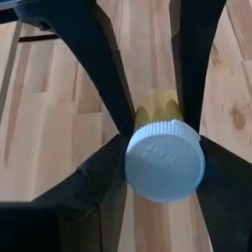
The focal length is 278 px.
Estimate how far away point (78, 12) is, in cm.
11.5
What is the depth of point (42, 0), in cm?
11.3
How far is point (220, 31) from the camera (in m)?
0.473
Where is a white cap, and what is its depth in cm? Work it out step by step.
Pixel: (163, 160)
Opposite edges: (159, 121), (169, 202)
Apparent size = √((169 − 159)² + (202 − 121)²) = 82 px
Real size ≈ 2.7 cm
Depth = focal length × real size ÷ apparent size = 278 × 2.7 ÷ 82 = 9.2 cm
